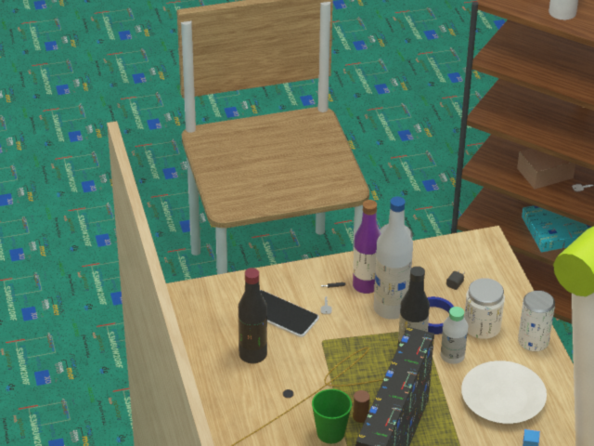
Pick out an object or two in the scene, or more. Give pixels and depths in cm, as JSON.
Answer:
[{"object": "can", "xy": [535, 321], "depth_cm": 348.1}]

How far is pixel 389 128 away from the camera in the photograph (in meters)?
5.420

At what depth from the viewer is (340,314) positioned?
3624 millimetres

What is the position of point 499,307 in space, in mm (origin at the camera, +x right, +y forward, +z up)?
(424, 3518, -176)

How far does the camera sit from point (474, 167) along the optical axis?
4.661m

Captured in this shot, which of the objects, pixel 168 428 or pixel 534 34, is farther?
pixel 534 34

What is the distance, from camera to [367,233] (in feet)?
11.719

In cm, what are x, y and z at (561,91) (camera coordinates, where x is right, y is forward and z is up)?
(67.9, 430.7, 33.6)

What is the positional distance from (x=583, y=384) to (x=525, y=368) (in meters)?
0.467

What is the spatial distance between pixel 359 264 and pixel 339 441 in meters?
0.444

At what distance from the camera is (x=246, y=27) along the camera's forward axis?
14.726ft

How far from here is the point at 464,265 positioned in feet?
12.286

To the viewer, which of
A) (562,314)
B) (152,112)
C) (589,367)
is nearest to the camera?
(589,367)

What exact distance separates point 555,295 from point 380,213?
2.007 ft

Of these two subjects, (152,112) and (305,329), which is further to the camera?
(152,112)

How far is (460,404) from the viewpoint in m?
3.430

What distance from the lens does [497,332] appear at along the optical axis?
3.568 metres

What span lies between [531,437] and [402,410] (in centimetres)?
31.8
